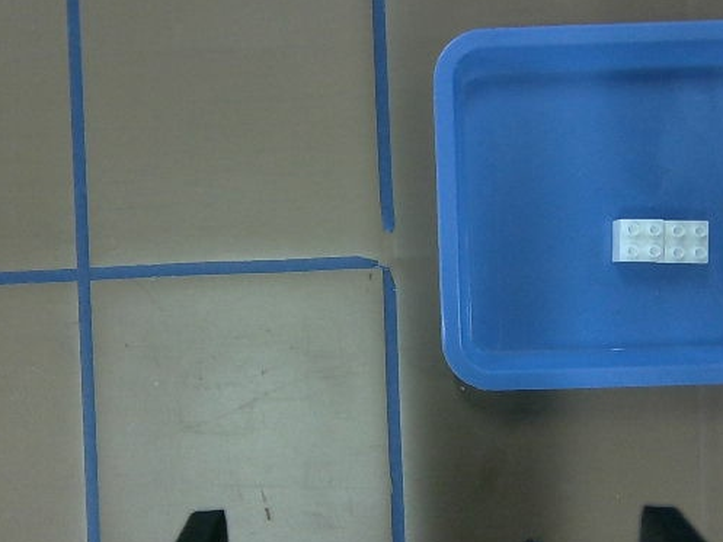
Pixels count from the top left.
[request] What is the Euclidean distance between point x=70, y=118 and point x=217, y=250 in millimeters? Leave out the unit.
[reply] 157
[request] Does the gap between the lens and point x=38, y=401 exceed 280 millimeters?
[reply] Yes.
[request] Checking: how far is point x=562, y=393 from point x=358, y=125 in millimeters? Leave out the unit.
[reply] 263
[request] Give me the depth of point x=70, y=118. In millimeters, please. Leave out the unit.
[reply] 542
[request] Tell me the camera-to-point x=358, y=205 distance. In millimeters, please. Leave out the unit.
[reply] 529
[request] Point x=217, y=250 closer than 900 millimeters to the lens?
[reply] Yes.
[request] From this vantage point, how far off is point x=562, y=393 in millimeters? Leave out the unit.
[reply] 520
